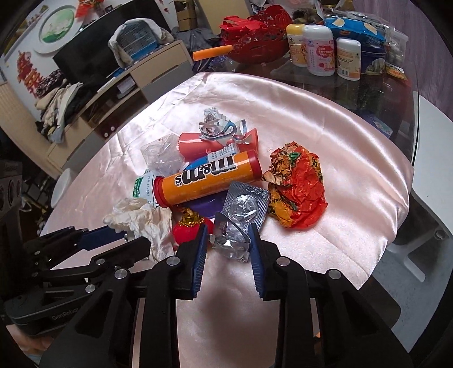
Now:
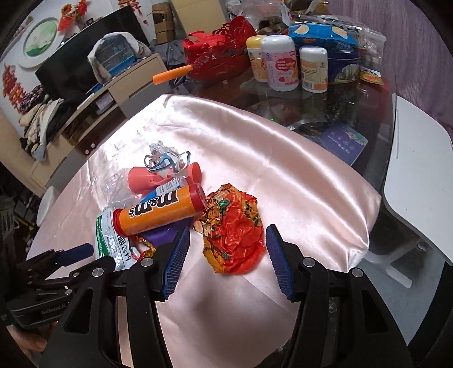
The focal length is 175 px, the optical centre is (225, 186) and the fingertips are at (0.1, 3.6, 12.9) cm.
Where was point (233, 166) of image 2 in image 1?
[289, 132]
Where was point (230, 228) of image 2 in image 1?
[299, 179]
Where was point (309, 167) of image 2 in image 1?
[359, 136]
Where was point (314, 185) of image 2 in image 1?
[364, 151]
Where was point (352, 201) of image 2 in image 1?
[395, 167]
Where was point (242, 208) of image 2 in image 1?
[310, 162]
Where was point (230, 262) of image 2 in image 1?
[298, 214]
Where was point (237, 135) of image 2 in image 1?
[289, 107]
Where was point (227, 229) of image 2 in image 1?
[297, 180]
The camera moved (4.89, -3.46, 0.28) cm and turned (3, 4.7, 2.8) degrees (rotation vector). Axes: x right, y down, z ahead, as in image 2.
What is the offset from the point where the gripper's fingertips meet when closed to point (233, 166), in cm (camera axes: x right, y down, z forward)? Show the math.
Same point in image 1: (289, 132)
Lens distortion: too large to triangulate
Estimated depth: about 19.8 cm
Right of the camera = (x - centre x) * depth / focal length = (233 - 225) * 19.8 / 175 = 0.9 cm
Down from the camera = (y - centre y) * depth / focal length = (166 - 186) * 19.8 / 175 = -2.3 cm
From the fingertips = (right, down, depth) - fingertips = (0.9, -2.3, 19.8) - (0.1, 3.6, 12.9) = (0.8, -5.9, 6.9) cm
Between the fingers? no
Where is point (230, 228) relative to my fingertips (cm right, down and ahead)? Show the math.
Same point in image 1: (299, 179)
Lens distortion: too large to triangulate
Estimated depth: about 12.5 cm
Right of the camera = (x - centre x) * depth / focal length = (230 - 225) * 12.5 / 175 = 0.4 cm
Down from the camera = (y - centre y) * depth / focal length = (228 - 186) * 12.5 / 175 = 3.0 cm
From the fingertips = (right, down, depth) - fingertips = (0.4, 3.0, 12.5) - (0.1, 3.6, 12.9) = (0.3, -0.6, -0.4) cm
Between the fingers? yes
